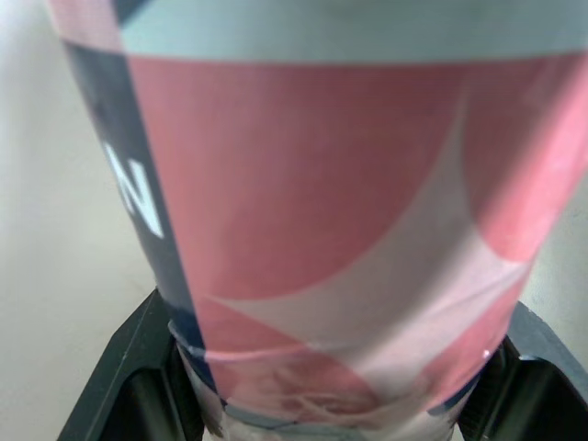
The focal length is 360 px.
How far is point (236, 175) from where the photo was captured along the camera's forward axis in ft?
0.143

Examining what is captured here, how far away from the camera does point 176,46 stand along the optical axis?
0.039 m

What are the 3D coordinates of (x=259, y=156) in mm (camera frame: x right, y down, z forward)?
(-4, -7, 42)

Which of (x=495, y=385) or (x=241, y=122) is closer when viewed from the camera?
(x=241, y=122)

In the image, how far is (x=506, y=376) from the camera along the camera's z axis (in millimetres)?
61

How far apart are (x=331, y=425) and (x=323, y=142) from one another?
0.147ft

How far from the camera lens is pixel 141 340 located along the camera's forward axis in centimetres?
6.5

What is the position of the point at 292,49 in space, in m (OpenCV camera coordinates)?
(0.000, -0.018, 0.038)

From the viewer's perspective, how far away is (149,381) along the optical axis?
6.1 centimetres

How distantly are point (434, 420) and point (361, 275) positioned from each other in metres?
0.034

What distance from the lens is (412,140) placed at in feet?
0.137

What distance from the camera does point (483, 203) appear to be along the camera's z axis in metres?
0.049

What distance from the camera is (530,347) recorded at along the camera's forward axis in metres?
0.061

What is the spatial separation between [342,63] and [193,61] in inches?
0.64

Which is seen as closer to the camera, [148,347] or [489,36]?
[489,36]

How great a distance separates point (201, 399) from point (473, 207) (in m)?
0.056

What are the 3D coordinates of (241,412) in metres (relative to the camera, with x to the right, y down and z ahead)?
(-0.009, 0.032, 0.059)

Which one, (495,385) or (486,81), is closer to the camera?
(486,81)

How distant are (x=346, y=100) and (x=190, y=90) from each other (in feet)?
0.058

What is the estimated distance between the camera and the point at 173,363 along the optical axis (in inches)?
2.46

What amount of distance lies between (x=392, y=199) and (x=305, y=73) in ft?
0.059
